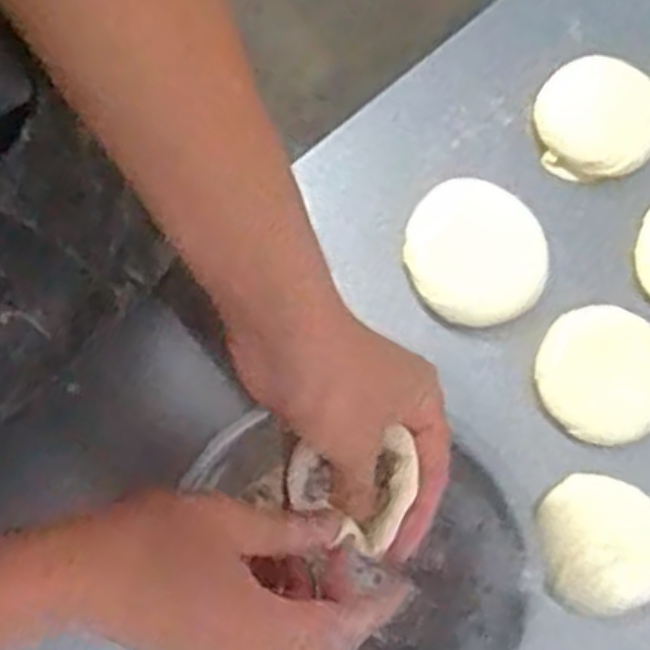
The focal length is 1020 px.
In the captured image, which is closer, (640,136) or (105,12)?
(105,12)

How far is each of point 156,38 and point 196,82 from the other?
2.4 cm

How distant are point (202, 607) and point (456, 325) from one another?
0.291 meters

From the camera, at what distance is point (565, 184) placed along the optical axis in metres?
0.696

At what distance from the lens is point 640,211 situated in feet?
2.253

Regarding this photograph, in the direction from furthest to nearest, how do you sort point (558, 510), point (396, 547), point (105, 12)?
1. point (558, 510)
2. point (396, 547)
3. point (105, 12)

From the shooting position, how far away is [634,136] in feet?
2.289

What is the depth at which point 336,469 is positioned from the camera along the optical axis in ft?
1.651

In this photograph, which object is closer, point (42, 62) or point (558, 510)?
point (42, 62)

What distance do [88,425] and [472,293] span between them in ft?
0.900

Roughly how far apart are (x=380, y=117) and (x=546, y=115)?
11.2cm

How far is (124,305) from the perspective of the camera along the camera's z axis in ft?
1.849

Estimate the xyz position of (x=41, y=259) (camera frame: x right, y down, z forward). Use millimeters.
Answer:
(-130, -30, 459)

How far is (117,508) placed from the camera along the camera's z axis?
0.456 meters

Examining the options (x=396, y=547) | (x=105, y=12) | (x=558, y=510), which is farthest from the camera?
(x=558, y=510)

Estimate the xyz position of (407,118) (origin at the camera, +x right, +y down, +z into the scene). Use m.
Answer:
(0.055, -0.140, 0.698)

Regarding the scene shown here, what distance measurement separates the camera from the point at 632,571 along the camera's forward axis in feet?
2.090

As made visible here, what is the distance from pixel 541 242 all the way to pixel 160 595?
35.2 cm

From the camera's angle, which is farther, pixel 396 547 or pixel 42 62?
pixel 396 547

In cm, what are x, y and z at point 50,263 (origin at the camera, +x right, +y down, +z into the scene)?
(-12.8, -2.8, 46.6)

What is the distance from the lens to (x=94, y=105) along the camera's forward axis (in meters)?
0.424

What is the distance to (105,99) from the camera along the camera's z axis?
418 millimetres

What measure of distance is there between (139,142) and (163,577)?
0.191 metres
